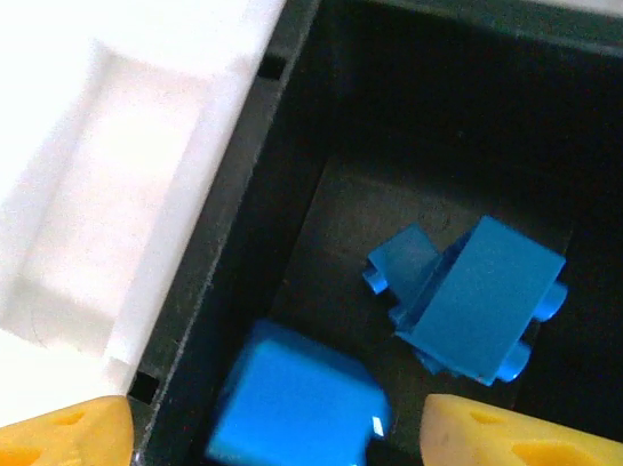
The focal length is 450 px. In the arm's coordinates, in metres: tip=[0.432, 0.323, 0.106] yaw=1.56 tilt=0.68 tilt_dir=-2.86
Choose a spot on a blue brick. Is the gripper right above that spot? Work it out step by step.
Blue brick: pixel (302, 409)
Where the gripper would land: (310, 393)
Gap right in the picture ≈ -0.003 m
Gap up in the picture ≈ -0.004 m
Picture right, in the arm's axes = (cos(yaw), sin(yaw)) = (cos(1.56), sin(1.56)) = (0.011, 1.000)
Picture up, in the arm's axes = (-sin(yaw), cos(yaw)) = (-1.000, 0.011)
Move = gap right × picture right + gap up × picture up = -0.003 × (0.011, 1.000) + (-0.004) × (-1.000, 0.011) = (0.004, -0.003) m
New position = tip + move = (0.432, 0.323) + (0.004, -0.003) = (0.436, 0.320) m
Distance to move = √(0.004² + (-0.003)²) = 0.005 m
Lined up (within 0.02 m)? 0.005 < 0.02, so yes
